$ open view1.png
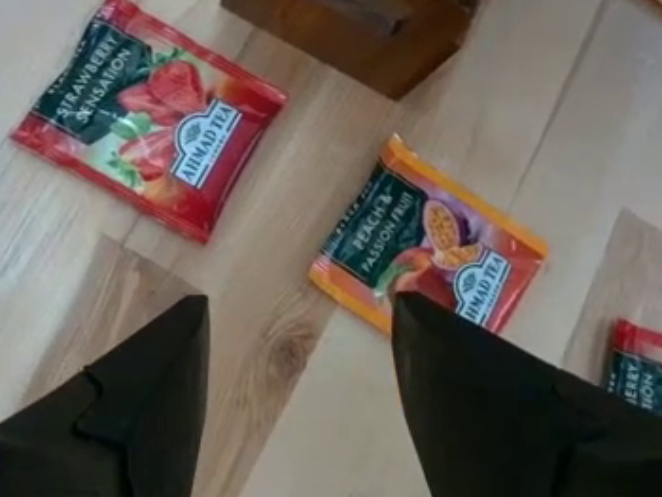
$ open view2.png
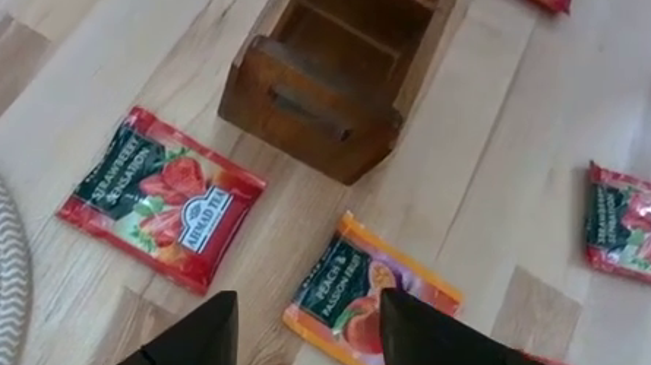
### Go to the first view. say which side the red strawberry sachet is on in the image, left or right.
left

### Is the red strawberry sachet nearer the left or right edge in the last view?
left

